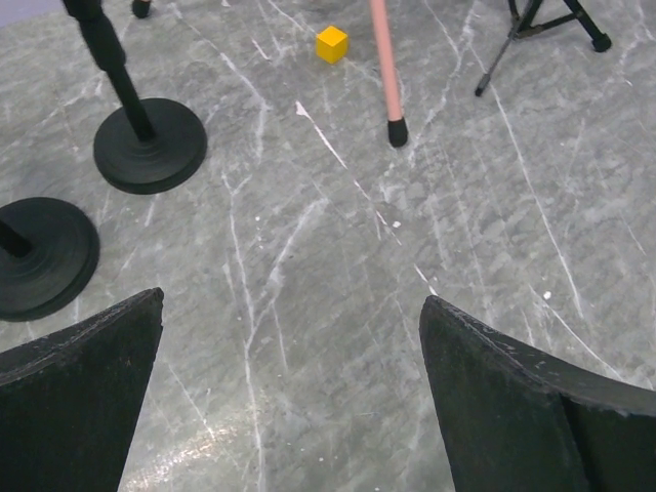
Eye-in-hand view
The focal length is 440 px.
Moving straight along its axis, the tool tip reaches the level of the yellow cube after 395 mm.
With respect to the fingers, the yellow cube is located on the right.
